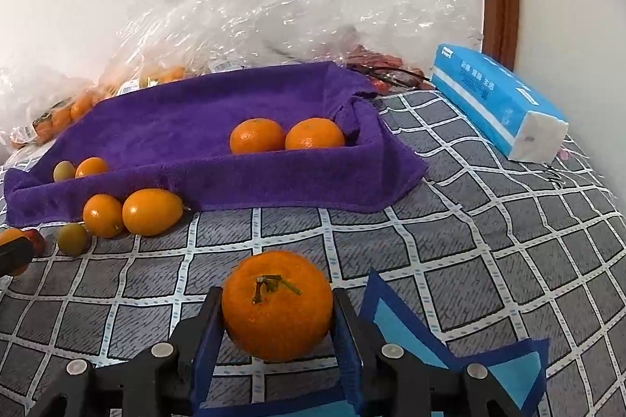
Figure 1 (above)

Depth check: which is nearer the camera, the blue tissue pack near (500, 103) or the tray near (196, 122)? The blue tissue pack
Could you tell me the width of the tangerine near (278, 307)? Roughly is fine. 40 mm
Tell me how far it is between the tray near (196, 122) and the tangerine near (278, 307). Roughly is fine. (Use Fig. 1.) 262 mm
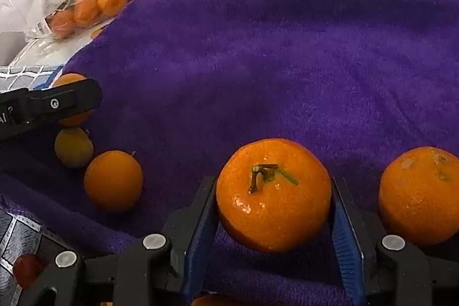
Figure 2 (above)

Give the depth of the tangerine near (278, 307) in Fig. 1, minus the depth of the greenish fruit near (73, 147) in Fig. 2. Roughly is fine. -64 mm
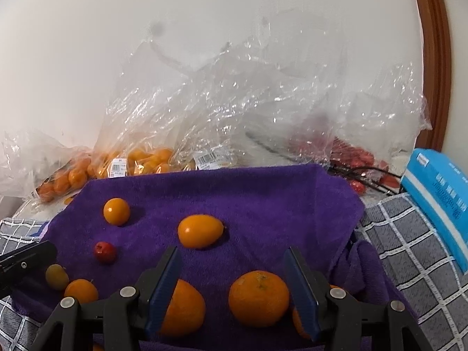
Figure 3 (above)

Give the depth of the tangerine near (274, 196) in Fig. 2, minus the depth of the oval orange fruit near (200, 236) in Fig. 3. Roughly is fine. -95 mm
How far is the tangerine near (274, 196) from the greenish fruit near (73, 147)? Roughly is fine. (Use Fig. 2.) 141 mm
